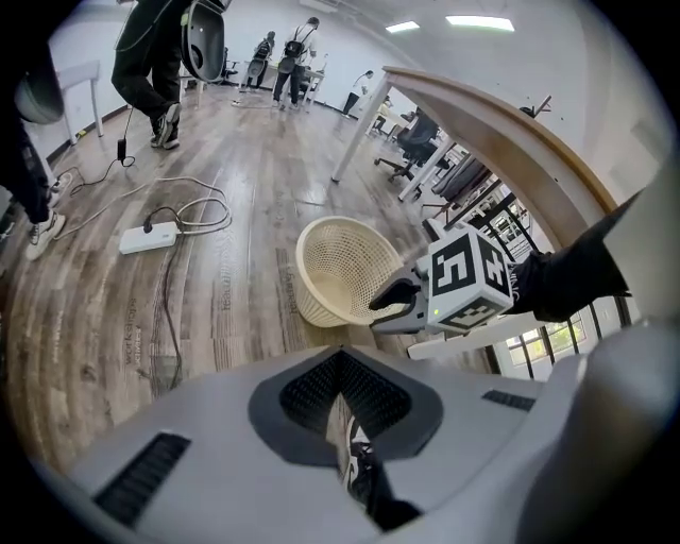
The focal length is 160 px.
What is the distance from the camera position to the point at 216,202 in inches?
21.75

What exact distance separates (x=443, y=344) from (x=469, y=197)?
1556mm

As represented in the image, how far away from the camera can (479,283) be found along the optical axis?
0.100 metres

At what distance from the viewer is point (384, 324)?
231 millimetres

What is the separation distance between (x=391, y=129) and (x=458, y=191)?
393.2 centimetres

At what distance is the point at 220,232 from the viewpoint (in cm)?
50.2

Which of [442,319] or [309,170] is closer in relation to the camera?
[442,319]

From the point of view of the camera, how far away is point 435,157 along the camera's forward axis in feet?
3.730

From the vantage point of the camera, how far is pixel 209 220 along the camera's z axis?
0.502 metres

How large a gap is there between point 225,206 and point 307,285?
0.586 metres

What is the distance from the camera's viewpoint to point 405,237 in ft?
3.387

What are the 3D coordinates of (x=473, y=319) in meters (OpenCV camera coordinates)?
(0.132, 0.050, 0.126)

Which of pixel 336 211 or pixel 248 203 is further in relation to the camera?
pixel 336 211

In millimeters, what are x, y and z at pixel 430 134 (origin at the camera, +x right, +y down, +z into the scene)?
(905, -1323, 1172)

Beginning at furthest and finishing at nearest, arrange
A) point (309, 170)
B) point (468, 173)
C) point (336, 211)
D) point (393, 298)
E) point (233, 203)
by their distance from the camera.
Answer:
1. point (468, 173)
2. point (309, 170)
3. point (336, 211)
4. point (233, 203)
5. point (393, 298)

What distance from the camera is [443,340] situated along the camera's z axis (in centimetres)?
44.7

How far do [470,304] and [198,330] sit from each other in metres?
0.557
